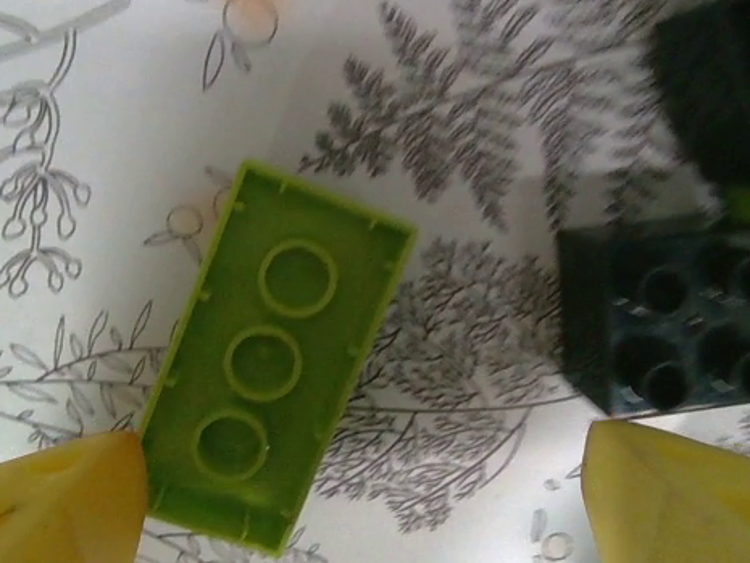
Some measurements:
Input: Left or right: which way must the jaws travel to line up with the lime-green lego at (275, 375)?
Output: Left.
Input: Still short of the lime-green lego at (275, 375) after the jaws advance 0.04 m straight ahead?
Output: No.
